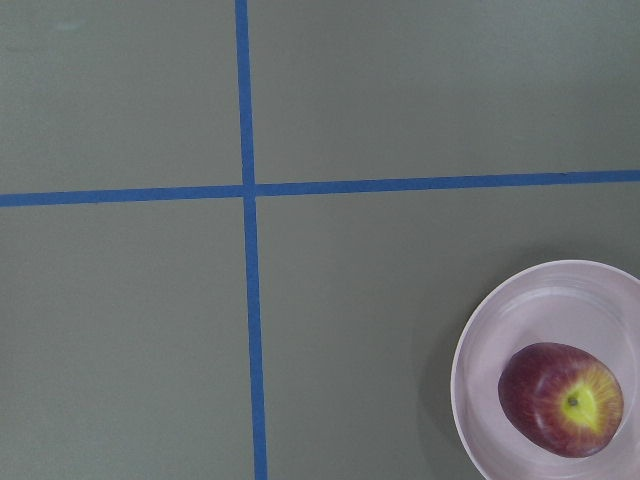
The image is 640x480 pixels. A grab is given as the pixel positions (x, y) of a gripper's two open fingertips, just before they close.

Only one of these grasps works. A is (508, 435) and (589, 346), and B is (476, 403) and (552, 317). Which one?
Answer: A

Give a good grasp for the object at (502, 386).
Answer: [[528, 450], [579, 339]]

